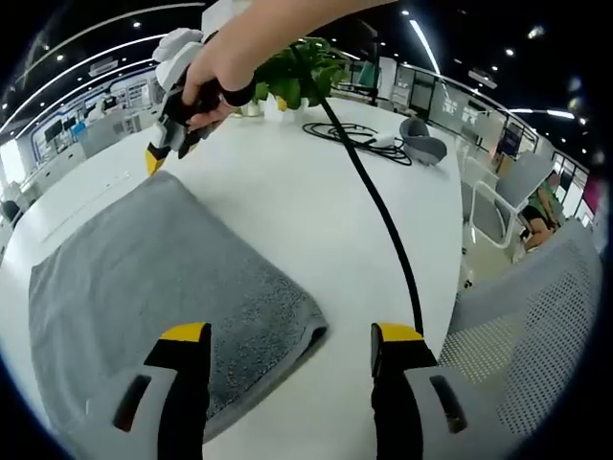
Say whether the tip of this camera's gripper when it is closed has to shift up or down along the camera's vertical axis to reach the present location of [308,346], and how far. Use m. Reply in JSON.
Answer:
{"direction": "down", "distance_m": 0.034}

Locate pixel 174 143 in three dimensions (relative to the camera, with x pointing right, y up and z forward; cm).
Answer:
(-14.3, 10.3, 18.6)

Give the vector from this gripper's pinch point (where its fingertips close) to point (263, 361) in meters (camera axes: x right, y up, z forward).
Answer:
(-0.023, -0.042, -0.001)

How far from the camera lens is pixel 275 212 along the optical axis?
9.67 inches

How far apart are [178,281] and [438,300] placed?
257mm

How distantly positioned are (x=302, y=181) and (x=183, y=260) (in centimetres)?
20.2

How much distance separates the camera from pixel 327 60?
45.2 centimetres

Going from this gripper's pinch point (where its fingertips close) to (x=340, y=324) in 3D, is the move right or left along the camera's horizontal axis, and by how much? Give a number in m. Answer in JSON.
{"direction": "right", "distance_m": 0.036}

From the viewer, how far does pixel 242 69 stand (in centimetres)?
11.7

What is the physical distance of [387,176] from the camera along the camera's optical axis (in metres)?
0.346

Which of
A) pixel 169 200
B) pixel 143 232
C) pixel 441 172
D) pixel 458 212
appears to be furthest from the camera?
pixel 441 172

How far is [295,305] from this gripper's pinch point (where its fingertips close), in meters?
0.036

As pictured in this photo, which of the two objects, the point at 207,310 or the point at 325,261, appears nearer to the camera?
the point at 207,310

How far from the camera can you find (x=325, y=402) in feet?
0.336

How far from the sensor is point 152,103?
2.067 metres

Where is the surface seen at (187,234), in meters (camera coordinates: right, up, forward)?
(-0.128, -0.001, 0.208)

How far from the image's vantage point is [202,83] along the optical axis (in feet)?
0.479

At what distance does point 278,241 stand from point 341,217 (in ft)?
0.286

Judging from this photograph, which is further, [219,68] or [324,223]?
[324,223]

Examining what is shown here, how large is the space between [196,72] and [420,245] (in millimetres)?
311

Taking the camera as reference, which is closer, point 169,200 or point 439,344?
point 439,344

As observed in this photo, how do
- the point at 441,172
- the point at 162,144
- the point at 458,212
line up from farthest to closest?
the point at 441,172
the point at 458,212
the point at 162,144

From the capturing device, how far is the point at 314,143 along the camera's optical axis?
442 millimetres

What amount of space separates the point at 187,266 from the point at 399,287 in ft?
0.685

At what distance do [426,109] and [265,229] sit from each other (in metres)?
6.376

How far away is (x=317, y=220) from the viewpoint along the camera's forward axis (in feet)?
0.784

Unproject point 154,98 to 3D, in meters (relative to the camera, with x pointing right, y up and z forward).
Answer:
(-2.265, 2.116, 2.037)
